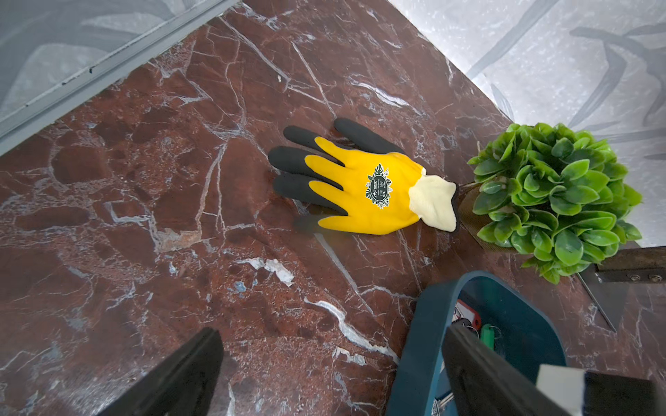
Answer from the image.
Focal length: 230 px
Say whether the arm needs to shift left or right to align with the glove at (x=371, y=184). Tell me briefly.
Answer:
Right, as far as I can tell.
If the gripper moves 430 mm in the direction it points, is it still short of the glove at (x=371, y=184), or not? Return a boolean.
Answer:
False
